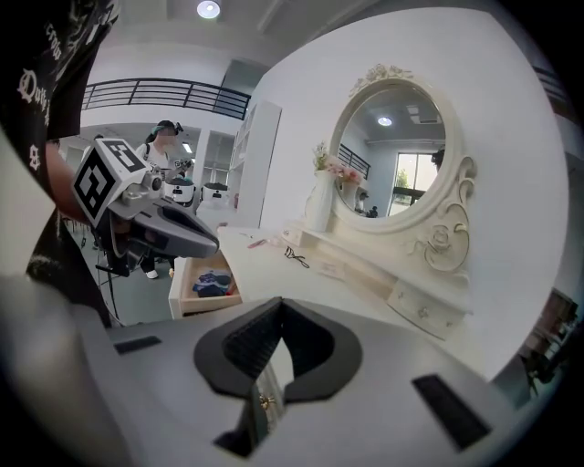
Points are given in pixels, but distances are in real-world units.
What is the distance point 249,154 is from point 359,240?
3.797ft

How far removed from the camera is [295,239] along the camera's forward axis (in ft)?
1.977

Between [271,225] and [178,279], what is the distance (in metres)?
0.904

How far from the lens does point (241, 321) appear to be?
7.2 cm

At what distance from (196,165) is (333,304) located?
3536 mm

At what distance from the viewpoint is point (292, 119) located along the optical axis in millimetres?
929

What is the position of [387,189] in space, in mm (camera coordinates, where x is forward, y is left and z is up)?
(406, -353, 154)

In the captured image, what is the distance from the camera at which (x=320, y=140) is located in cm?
65.2

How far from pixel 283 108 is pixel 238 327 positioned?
5.338 feet

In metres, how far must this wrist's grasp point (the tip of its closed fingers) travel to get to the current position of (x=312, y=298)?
0.196

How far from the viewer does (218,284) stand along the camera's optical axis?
436 mm

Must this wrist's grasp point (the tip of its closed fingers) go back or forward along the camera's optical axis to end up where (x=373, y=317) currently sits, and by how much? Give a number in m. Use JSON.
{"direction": "forward", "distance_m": 0.120}

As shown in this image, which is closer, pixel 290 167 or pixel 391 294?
pixel 391 294

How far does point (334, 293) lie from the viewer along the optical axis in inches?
11.77

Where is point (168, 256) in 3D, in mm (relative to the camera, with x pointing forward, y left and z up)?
(142, 149, -30)

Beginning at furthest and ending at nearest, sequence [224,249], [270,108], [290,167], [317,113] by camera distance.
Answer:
1. [270,108]
2. [290,167]
3. [317,113]
4. [224,249]

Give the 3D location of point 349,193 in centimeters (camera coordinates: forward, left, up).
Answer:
(54.2, -26.6, 16.7)

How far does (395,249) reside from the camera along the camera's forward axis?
35.1cm

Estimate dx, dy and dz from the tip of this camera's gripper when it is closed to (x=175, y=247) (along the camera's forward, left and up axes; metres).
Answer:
(0.029, 0.123, 0.036)

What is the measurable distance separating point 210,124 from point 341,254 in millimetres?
3703

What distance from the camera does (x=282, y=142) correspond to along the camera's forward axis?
3.467 feet

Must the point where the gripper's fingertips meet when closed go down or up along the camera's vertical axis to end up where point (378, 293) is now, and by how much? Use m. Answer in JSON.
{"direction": "down", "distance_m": 0.109}

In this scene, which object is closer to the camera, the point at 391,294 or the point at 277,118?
the point at 391,294

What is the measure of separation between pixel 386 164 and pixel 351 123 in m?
0.277

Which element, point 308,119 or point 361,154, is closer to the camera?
point 361,154

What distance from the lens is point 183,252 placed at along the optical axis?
0.144 metres

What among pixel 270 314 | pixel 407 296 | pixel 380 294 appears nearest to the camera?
pixel 270 314
